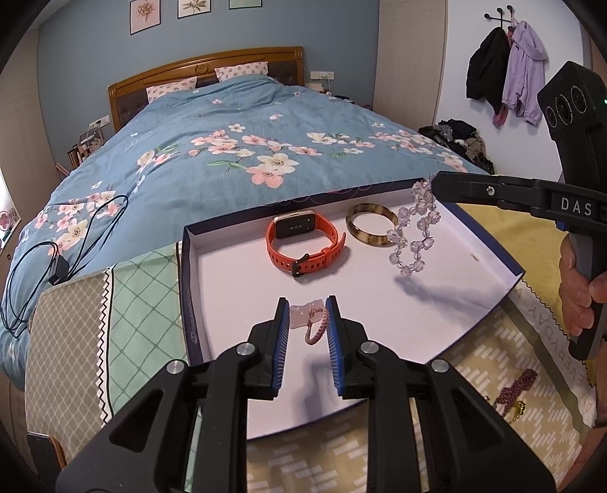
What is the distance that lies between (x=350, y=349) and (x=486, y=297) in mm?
193

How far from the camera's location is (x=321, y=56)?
1742 millimetres

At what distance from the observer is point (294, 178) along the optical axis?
17.98 inches

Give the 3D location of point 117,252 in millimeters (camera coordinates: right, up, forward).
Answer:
(-317, -14, 297)

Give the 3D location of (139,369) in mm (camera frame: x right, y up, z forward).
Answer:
(-130, -97, 128)

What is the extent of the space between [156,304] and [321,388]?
0.15 m

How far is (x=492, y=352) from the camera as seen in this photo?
0.14m

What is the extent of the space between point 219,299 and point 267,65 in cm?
208.6

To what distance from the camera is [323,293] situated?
189mm

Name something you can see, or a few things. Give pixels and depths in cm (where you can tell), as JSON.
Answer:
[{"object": "clear bead bracelet", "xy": [415, 231]}, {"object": "brown bangle", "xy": [370, 229]}, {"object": "orange watch", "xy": [303, 242], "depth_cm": 22.9}, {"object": "shallow dark-rimmed tray", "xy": [188, 288], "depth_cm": 16.3}]

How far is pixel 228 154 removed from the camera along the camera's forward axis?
497 millimetres

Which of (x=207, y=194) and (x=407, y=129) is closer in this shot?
(x=207, y=194)

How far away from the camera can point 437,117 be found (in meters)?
1.56

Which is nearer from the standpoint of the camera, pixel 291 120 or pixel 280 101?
pixel 291 120

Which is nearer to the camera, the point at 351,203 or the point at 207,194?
the point at 351,203

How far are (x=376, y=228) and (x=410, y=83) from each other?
7.376 ft

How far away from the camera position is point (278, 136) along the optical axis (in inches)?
28.62

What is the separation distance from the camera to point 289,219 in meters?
0.22
